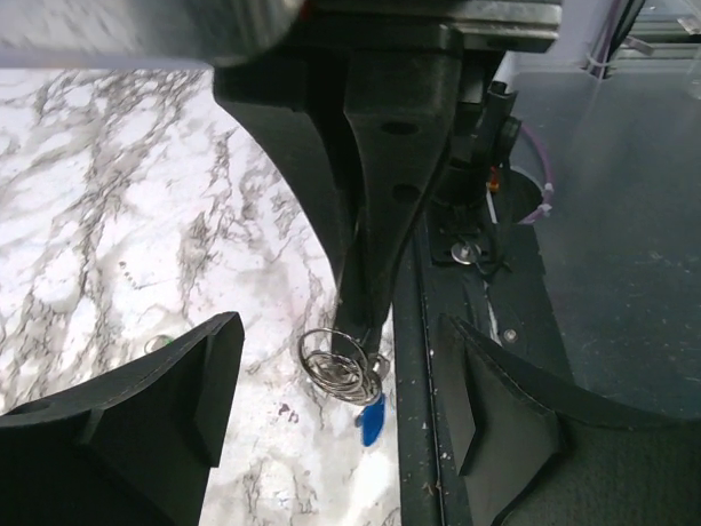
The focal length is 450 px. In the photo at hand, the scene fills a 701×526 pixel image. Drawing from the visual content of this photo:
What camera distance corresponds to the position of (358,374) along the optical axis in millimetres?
131

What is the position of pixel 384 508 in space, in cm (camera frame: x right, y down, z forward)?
(2.5, 18.0, 32.4)

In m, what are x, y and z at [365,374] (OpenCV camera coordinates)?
(0.004, 0.033, 0.131)

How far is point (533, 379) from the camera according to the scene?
9.0 cm

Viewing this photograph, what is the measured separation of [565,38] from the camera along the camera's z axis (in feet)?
2.157

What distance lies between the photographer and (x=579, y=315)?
419 mm

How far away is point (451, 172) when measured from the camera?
0.450 meters

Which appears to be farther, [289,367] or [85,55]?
[289,367]

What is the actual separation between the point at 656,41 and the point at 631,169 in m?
0.350

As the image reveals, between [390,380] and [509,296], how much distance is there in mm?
146

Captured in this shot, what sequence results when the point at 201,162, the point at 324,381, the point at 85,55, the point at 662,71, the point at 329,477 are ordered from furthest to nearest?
1. the point at 662,71
2. the point at 201,162
3. the point at 329,477
4. the point at 324,381
5. the point at 85,55

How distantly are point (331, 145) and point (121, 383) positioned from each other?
7.0 centimetres

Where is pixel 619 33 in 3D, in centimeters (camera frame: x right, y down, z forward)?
(37.9, -32.3, 62.3)

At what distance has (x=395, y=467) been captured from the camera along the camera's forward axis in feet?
1.120

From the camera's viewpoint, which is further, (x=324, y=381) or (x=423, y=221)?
(x=423, y=221)

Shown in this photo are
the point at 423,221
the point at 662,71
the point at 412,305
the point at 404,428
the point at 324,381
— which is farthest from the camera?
the point at 662,71

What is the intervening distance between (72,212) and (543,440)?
1.849 ft

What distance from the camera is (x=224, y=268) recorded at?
18.01 inches

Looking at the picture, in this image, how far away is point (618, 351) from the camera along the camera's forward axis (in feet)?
1.300

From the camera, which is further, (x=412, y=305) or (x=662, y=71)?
(x=662, y=71)

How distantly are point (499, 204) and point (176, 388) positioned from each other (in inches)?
18.68

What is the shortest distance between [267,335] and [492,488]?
0.336m

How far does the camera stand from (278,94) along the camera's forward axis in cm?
9.2
